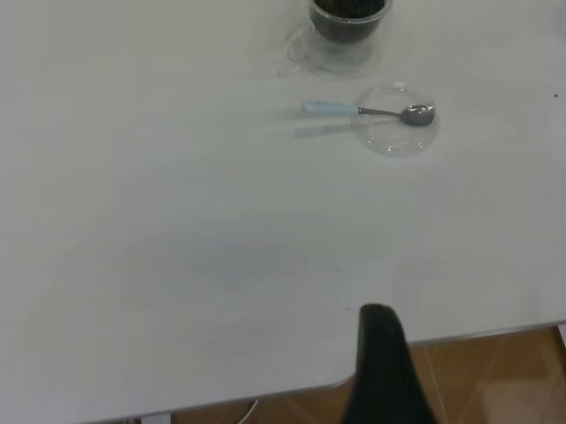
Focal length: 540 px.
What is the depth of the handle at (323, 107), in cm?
54.9
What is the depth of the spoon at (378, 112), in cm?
54.8
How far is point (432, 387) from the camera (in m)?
1.209
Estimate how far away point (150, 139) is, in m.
0.536
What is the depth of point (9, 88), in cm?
55.4
